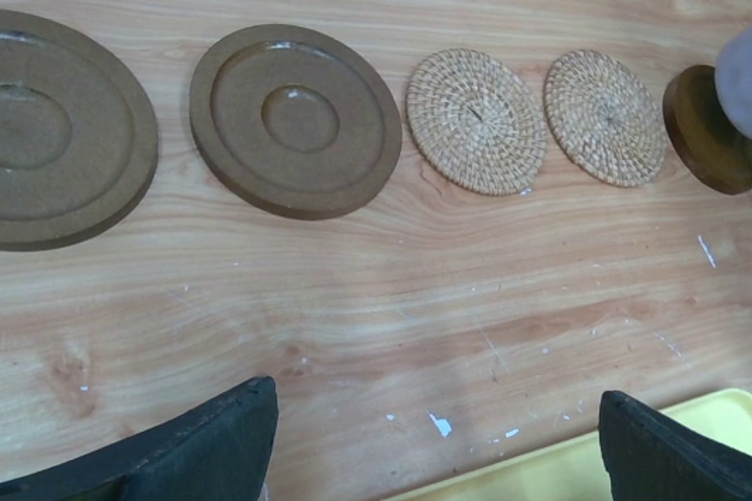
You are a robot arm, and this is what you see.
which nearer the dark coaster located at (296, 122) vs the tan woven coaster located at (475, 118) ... the dark coaster
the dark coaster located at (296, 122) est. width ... 10.9 centimeters
